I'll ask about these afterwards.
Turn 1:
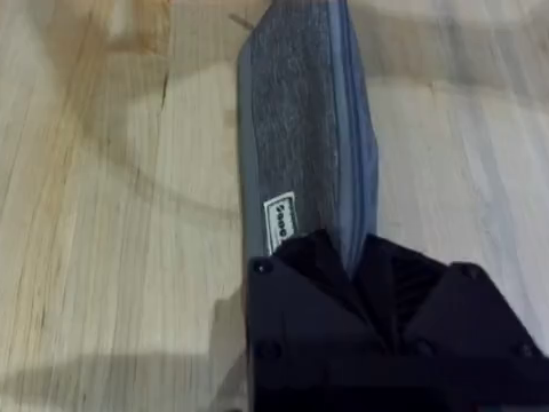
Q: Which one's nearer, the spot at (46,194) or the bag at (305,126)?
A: Closer: the bag at (305,126)
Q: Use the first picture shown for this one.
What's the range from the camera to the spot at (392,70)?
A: About 347 millimetres from the camera.
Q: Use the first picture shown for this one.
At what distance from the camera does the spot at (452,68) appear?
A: Roughly 360 millimetres.
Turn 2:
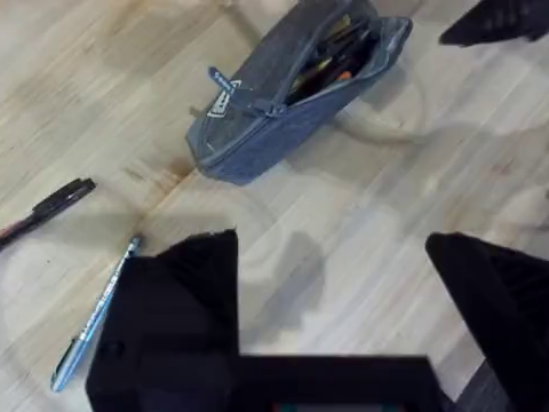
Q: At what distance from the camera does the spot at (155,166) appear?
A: Roughly 379 millimetres from the viewpoint.
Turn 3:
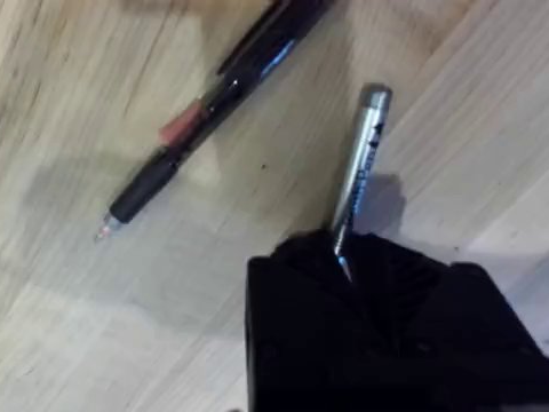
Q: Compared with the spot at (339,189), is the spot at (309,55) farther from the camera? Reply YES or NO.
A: NO
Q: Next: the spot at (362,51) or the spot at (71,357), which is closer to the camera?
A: The spot at (362,51) is in front.
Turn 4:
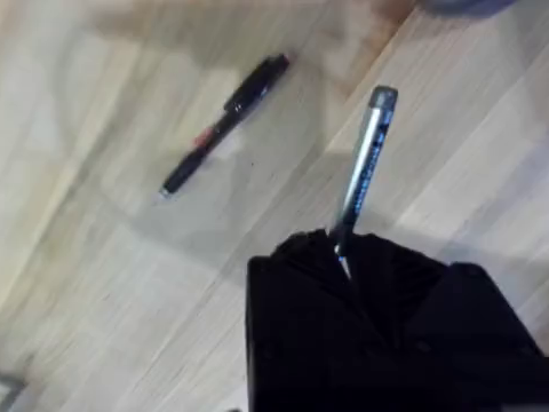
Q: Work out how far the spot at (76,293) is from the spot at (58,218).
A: Around 70 millimetres, point to point.
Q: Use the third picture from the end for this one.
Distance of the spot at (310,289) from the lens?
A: It's roughly 412 millimetres from the lens.
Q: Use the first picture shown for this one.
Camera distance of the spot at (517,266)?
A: The depth is 293 millimetres.
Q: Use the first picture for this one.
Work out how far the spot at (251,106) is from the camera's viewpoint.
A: Maybe 267 millimetres.
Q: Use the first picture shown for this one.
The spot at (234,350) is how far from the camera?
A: Somewhere near 238 millimetres.
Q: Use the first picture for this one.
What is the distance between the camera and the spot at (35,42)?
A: The spot at (35,42) sits about 300 millimetres away.
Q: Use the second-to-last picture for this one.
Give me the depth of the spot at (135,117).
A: The depth is 165 millimetres.
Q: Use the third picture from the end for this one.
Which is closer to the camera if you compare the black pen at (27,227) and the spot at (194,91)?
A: That's the black pen at (27,227).
